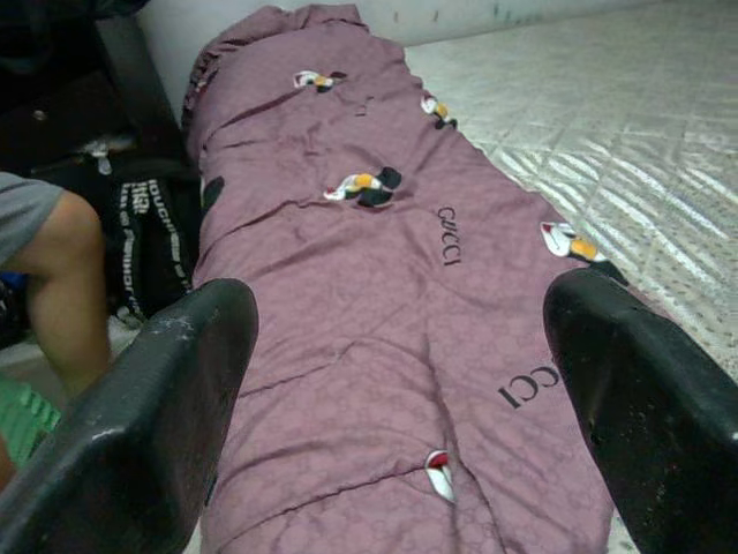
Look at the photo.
the point at column 349, row 159 depth value - 799 mm
farther item, the point at column 224, row 402 vs the point at column 449, row 346 - the point at column 449, row 346
far object the point at column 709, row 136 vs the point at column 640, row 196 - the point at column 709, row 136
the point at column 565, row 233 depth (from camera) - 605 mm
camera-to-point at column 399, row 379 distance - 461 mm
est. distance the point at column 449, row 346 to the point at column 224, row 402 - 390 mm
the point at column 565, row 233 to the point at column 640, row 196 dist - 181 mm
